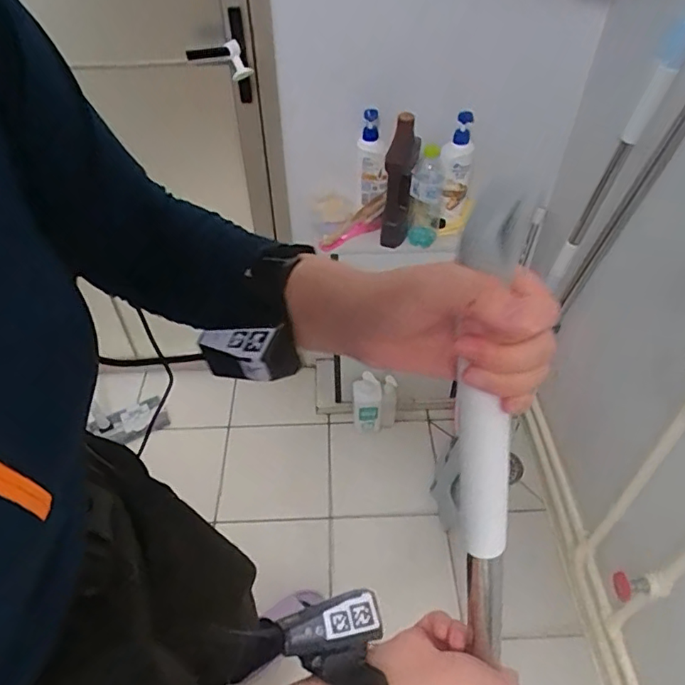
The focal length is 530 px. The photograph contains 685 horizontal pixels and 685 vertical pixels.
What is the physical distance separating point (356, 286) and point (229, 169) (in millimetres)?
1208

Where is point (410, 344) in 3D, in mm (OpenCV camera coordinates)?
(37, 1, 291)

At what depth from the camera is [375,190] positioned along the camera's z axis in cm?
134.4

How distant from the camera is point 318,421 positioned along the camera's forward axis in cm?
174.7

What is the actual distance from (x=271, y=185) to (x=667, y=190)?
3.009 ft

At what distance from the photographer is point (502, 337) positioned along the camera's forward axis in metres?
0.25

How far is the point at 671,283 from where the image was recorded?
0.95 metres

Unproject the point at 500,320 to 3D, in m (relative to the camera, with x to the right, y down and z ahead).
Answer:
(0.070, -0.010, 0.235)

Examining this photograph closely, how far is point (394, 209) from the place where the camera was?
4.209ft

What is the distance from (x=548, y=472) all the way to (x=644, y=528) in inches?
18.27

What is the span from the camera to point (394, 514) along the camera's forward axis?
1506mm

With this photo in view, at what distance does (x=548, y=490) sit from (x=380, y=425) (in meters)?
0.50

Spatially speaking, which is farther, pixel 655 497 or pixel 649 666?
pixel 649 666

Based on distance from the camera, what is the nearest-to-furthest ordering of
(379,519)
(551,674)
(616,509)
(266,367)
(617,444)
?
(266,367) < (616,509) < (551,674) < (617,444) < (379,519)

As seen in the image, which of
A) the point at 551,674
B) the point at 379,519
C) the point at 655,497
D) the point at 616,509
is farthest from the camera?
the point at 379,519

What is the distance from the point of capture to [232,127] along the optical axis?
4.336 feet

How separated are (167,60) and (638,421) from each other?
1359 mm

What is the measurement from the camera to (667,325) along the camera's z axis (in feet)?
3.35

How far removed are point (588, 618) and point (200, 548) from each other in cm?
89.0

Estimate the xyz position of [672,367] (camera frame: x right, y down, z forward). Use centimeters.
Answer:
(67.6, 5.0, 108.9)

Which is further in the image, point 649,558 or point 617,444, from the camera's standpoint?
point 617,444

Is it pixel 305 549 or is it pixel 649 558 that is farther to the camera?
pixel 305 549

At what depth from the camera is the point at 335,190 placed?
4.949 ft
